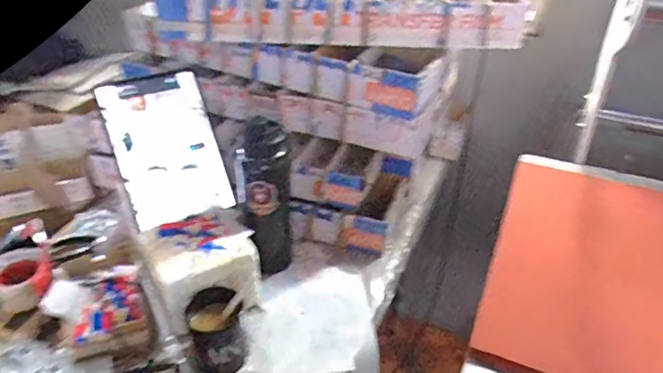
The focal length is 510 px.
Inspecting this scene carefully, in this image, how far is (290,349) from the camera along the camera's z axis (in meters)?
0.763

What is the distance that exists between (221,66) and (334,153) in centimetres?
27.7

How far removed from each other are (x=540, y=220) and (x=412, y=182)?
0.270 metres

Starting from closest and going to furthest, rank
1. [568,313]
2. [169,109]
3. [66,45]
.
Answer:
1. [169,109]
2. [568,313]
3. [66,45]

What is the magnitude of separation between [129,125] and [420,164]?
0.574 m

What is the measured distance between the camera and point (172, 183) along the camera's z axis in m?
0.843

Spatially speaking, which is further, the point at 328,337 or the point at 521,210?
the point at 521,210

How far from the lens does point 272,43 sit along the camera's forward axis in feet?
2.916

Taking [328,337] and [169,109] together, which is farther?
[169,109]

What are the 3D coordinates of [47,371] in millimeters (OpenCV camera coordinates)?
(-387, 251, 697)

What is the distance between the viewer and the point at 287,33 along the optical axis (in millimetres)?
861

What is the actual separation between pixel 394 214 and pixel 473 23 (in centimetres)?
38.4

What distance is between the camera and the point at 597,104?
41.69 inches

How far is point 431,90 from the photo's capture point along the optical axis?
874 millimetres

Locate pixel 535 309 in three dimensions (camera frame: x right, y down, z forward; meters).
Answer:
(0.472, 0.285, 1.185)

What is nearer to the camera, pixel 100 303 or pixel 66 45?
pixel 100 303

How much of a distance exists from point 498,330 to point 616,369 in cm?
28.2

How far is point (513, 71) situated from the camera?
3.901 feet

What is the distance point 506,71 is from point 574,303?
55.0cm

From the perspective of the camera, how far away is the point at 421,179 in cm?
108.0

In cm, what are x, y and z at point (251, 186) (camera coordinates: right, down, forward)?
(-12.3, 0.1, 78.5)

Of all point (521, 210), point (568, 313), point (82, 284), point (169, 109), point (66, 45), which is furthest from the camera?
point (66, 45)

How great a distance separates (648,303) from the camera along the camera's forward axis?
1.099 metres
